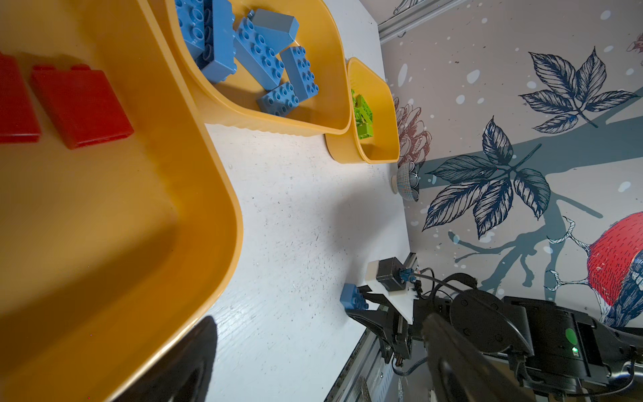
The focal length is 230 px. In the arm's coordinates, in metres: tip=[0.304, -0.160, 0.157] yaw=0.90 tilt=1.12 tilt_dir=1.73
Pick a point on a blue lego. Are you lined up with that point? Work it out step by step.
Blue lego: pixel (293, 56)
Going straight down, the gripper lands at: (212, 306)
Gap right in the image ≈ 0.100 m
Gap up in the image ≈ 0.272 m
Image right, in the arm's axes = (cos(yaw), sin(yaw)) = (cos(0.90), sin(0.90)) = (0.622, 0.783)
Image up, in the arm's axes = (-sin(yaw), cos(yaw)) = (-0.783, 0.622)
Move = gap right × image right + gap up × image up = 0.100 × (0.622, 0.783) + 0.272 × (-0.783, 0.622) = (-0.151, 0.247) m
New position = tip + move = (0.304, -0.160) + (-0.151, 0.247) = (0.153, 0.087) m
Distance to move = √((-0.151)² + 0.247²) = 0.289 m
Lined up (within 0.02 m)? 0.289 ≥ 0.02, so no
